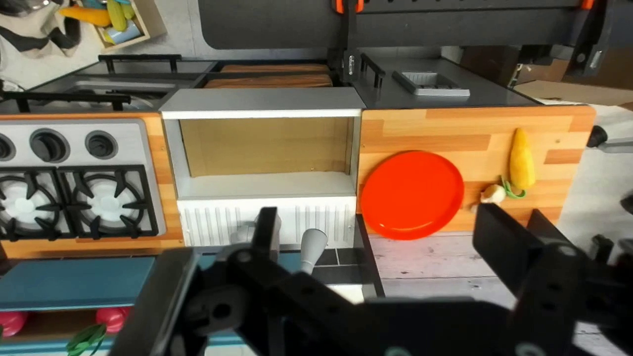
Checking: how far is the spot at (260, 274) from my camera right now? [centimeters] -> Its depth is about 10.3 centimeters.
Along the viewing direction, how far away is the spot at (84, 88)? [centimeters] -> 79.7 centimeters or so.
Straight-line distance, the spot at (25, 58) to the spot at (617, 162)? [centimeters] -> Close to 181.7 centimeters.
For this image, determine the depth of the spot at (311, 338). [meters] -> 0.081 meters, roughly.
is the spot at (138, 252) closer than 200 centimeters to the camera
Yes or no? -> Yes
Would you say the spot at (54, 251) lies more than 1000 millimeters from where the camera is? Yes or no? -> No
